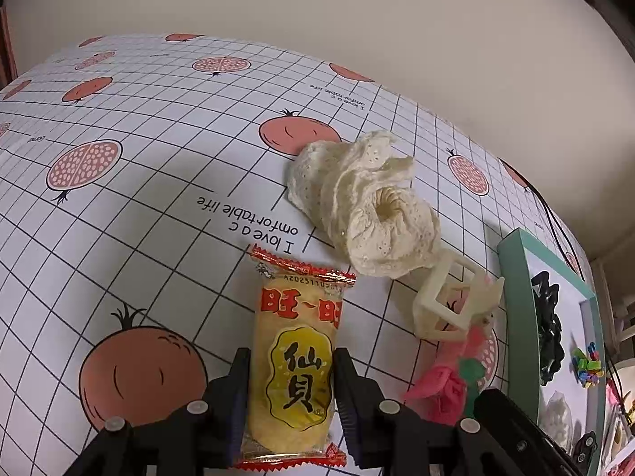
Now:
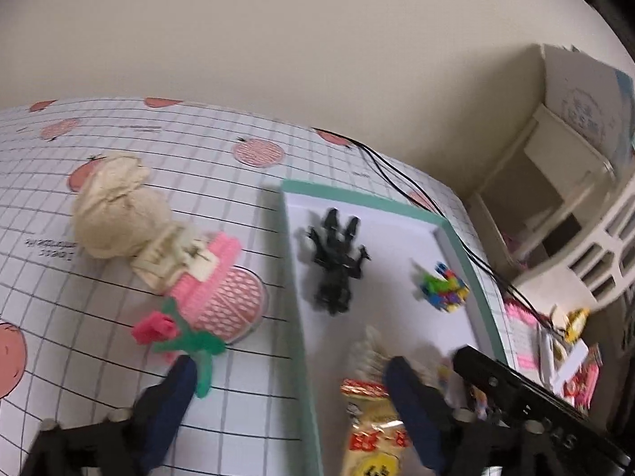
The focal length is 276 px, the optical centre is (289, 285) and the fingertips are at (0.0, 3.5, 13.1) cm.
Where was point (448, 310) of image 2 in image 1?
[584, 386]
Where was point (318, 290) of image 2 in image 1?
[538, 359]
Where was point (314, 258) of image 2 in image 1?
[539, 324]
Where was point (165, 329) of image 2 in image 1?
[452, 393]
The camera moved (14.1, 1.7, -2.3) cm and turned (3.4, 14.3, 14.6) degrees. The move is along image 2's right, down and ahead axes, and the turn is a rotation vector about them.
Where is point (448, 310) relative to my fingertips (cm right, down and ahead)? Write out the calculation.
Same point in image 1: (584, 386)
Lens distortion: too large to triangulate
Estimated depth ~ 24.8 cm
Right of the camera ~ 16.2 cm
Down from the camera ~ 2.5 cm
From the fingertips = (right, down, depth) - fingertips = (16.2, 2.5, 24.8) - (0.0, 3.5, 13.1) = (16.2, -1.0, 11.7) cm
Is that point where the fingertips would close? no
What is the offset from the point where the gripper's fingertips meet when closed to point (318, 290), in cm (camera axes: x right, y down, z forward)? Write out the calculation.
Same point in image 1: (538, 359)
Lens distortion: too large to triangulate
Estimated depth ~ 20.9 cm
Right of the camera = (x - centre x) * depth / focal length = (318 - 289) * 20.9 / 276 = 2.2 cm
Down from the camera = (y - centre y) * depth / focal length = (290 - 285) * 20.9 / 276 = 0.4 cm
From the fingertips = (right, down, depth) - fingertips = (2.2, 0.4, 20.9) - (0.0, 3.5, 13.1) = (2.2, -3.1, 7.8) cm
Is that point where the fingertips would close? no
